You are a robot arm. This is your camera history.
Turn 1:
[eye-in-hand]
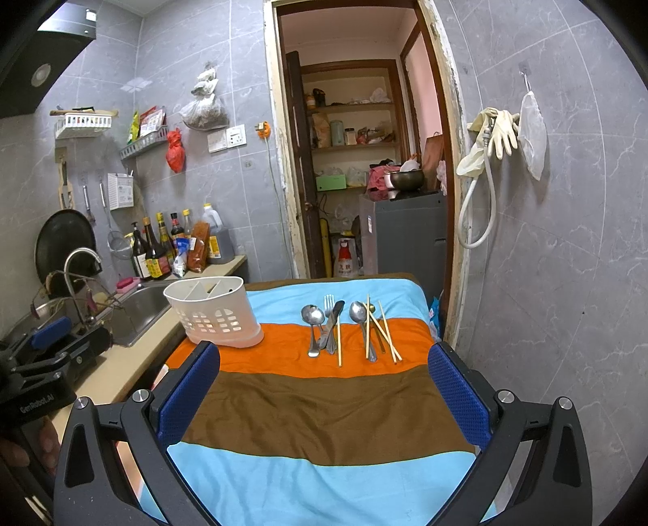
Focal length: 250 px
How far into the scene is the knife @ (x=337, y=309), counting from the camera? Around 22 inches
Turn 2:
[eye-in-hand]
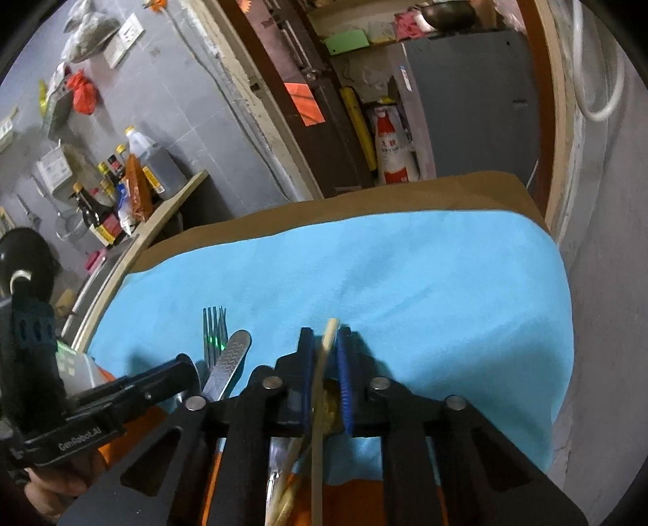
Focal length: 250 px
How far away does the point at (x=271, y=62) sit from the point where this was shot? Around 18 inches
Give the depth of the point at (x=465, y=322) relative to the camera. Around 4 inches
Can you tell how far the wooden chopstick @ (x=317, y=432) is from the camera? Around 4 inches
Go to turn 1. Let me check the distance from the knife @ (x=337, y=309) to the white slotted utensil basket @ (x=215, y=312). Around 10 inches
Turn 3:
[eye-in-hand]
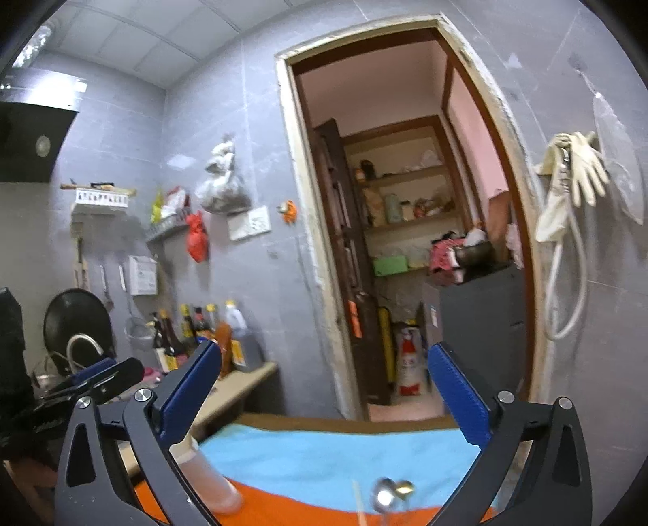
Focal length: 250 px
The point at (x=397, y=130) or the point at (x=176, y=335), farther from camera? The point at (x=397, y=130)
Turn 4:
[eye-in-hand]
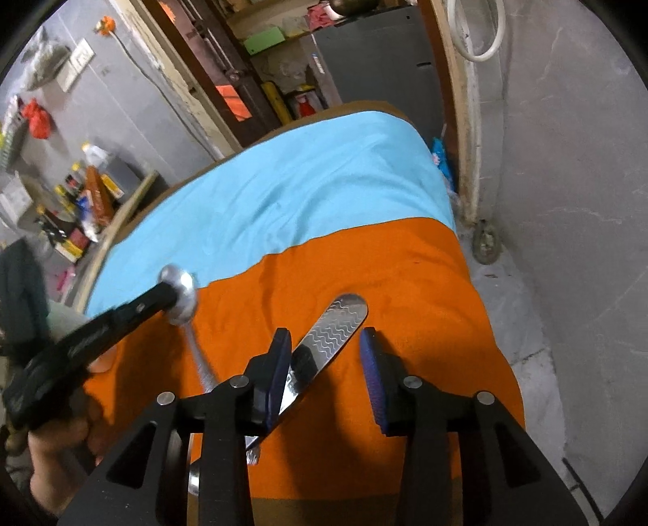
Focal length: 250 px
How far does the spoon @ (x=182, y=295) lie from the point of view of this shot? Around 7 inches
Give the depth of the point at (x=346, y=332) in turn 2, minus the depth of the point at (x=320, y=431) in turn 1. -6 inches
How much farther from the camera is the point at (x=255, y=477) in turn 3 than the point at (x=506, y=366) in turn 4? 7 inches
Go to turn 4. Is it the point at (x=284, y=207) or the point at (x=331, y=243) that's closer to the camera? The point at (x=331, y=243)
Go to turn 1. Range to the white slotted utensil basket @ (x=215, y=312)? Around 16 inches
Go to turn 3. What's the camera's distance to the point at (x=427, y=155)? Around 69 inches
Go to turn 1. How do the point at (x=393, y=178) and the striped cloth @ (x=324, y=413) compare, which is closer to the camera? The striped cloth @ (x=324, y=413)
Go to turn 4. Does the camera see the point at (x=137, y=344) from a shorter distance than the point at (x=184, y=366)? Nope
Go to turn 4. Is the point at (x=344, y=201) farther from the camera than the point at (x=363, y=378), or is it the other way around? The point at (x=344, y=201)
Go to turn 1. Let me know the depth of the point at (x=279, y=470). Around 8 inches
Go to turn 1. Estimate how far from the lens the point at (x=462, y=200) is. Around 35 inches
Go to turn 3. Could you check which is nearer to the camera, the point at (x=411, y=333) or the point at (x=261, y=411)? The point at (x=261, y=411)
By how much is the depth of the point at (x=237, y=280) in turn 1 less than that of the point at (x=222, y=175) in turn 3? 14 inches
